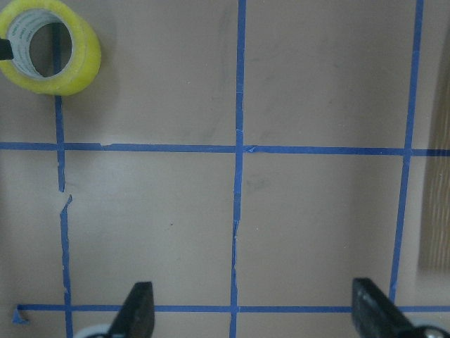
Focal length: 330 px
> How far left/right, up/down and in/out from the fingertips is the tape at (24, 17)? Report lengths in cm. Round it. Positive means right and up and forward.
-25, 21, 25
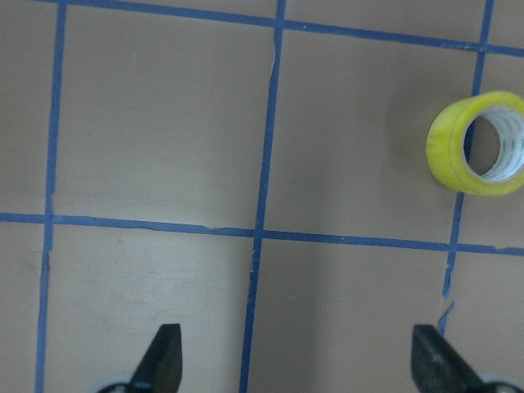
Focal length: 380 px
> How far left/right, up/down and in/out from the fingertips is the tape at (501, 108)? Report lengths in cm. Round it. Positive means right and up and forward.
25, 13, 27
